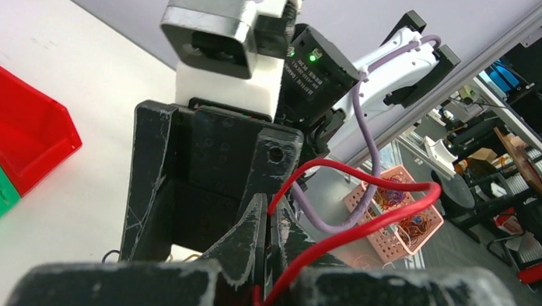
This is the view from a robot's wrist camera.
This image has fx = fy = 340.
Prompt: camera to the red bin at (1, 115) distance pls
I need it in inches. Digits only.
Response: 19.2

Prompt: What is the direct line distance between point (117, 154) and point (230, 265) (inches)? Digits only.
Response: 22.1

